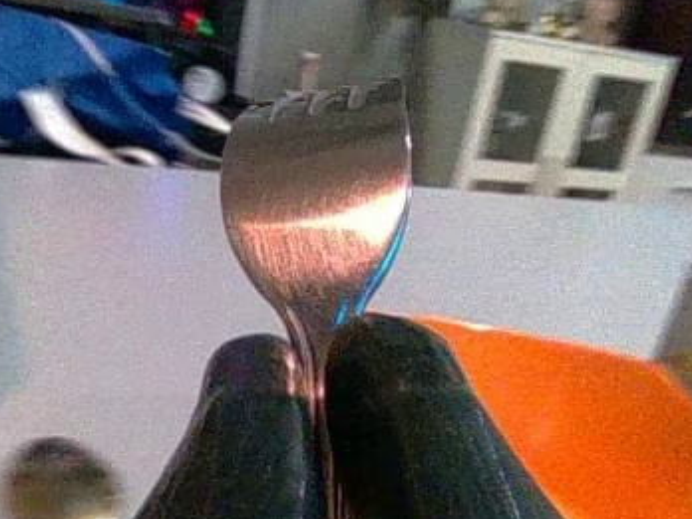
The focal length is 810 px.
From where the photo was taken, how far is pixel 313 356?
10.8 cm

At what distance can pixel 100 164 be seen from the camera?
2.380ft

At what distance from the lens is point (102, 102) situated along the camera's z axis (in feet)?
2.74

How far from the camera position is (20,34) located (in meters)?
0.78

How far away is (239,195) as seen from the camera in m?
0.12

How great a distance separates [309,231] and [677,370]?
435 millimetres

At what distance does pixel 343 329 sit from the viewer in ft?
0.33

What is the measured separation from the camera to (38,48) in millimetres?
783

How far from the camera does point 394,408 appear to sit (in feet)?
0.26

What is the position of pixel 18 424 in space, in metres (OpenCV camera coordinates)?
(-0.138, 0.069, 0.327)

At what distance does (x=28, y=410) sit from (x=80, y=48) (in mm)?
568

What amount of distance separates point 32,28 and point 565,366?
0.64 meters

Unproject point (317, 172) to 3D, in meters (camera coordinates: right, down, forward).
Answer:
(-0.005, -0.013, 0.125)

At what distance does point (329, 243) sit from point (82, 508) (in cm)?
21.4

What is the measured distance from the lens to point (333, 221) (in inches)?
4.73

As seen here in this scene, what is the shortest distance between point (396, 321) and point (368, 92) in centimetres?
4.7

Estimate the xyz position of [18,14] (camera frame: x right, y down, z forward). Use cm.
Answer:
(-32.4, -24.3, 78.3)
